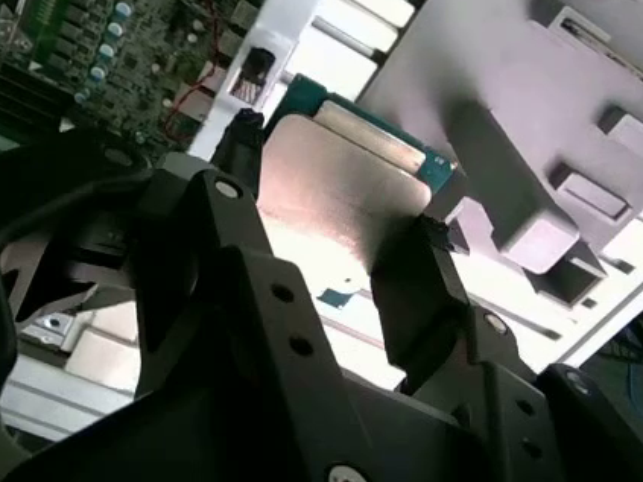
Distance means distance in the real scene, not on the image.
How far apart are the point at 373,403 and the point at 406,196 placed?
73mm

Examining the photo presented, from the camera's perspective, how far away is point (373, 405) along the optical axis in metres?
0.09

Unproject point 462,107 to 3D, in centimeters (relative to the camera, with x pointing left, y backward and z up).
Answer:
(-9.0, -39.1, 8.5)

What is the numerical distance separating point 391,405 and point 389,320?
60 millimetres

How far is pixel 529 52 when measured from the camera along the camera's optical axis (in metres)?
0.37

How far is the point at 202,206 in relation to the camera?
10.5cm

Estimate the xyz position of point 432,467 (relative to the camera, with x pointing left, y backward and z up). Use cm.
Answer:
(-1.4, -8.0, -3.0)

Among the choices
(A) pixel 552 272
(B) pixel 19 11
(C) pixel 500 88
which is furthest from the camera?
(A) pixel 552 272

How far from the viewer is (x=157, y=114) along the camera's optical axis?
1.200ft

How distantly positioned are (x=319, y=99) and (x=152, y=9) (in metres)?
0.24

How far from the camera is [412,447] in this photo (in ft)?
0.27

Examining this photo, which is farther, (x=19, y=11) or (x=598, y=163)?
(x=598, y=163)

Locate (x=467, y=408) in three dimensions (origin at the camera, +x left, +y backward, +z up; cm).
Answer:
(-2.3, -9.7, -2.7)

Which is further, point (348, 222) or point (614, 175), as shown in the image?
point (614, 175)

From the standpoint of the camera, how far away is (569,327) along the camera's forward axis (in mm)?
507

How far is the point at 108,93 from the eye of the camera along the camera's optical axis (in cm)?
35.7

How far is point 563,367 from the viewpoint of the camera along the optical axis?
4.58 inches

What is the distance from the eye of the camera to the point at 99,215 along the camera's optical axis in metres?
0.10

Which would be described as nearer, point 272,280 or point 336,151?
point 272,280

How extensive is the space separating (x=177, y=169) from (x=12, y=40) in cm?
28.2

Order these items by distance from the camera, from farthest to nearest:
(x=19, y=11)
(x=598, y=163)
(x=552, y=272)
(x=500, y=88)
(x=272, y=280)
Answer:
(x=552, y=272) > (x=598, y=163) > (x=500, y=88) > (x=19, y=11) > (x=272, y=280)

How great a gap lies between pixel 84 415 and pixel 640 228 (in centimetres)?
40.1
